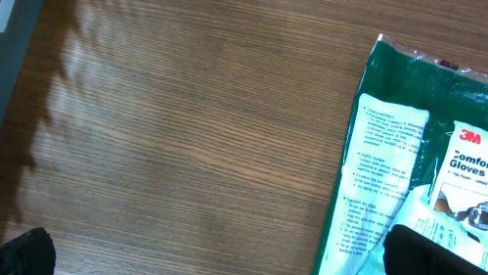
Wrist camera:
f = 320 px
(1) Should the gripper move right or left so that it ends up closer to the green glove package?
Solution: right
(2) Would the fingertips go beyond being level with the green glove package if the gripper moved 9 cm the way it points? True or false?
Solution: false
